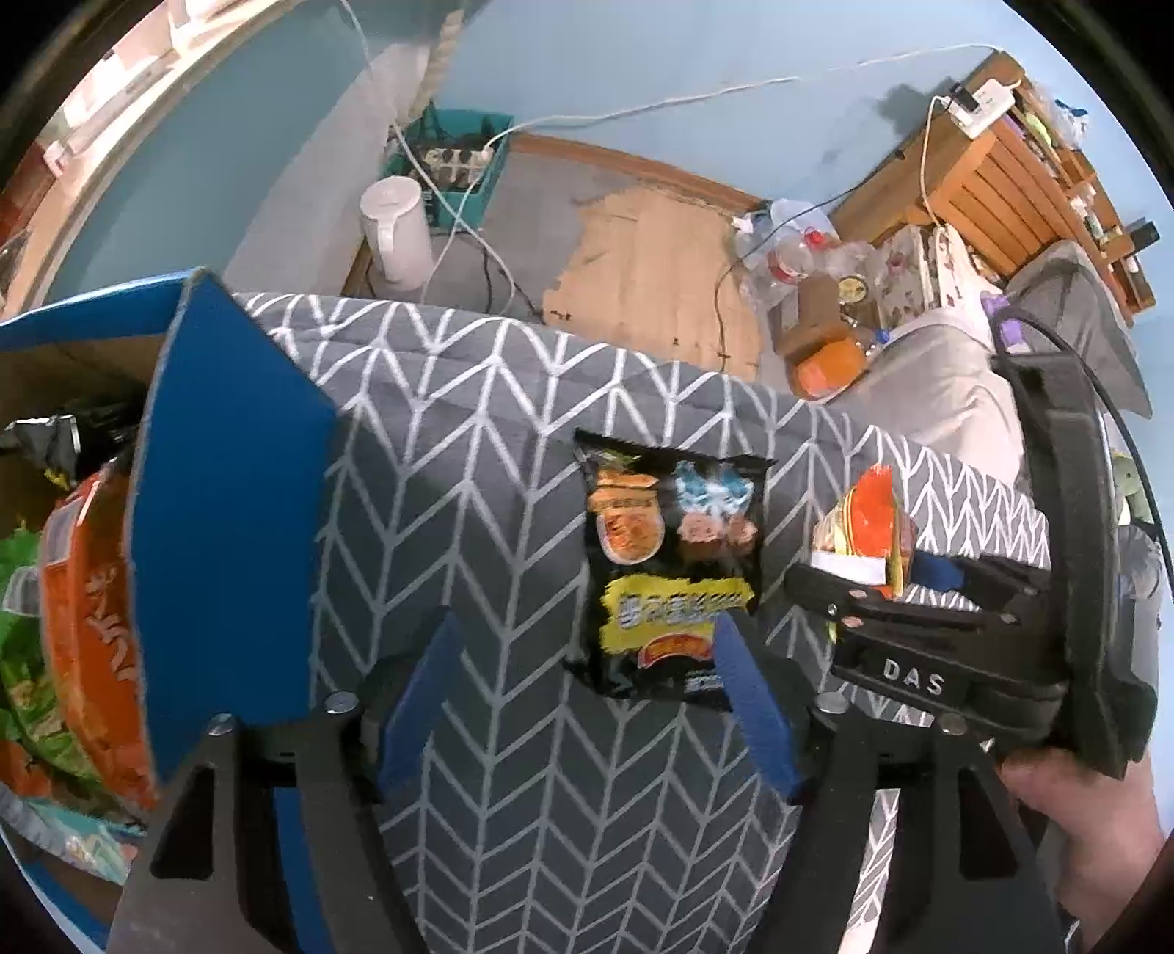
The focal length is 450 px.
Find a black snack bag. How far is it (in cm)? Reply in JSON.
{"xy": [674, 521], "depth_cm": 16.4}
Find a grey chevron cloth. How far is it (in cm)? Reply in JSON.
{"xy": [564, 820], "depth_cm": 16.4}
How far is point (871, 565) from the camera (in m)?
0.152
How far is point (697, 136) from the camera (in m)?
0.853
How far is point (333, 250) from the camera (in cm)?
70.4
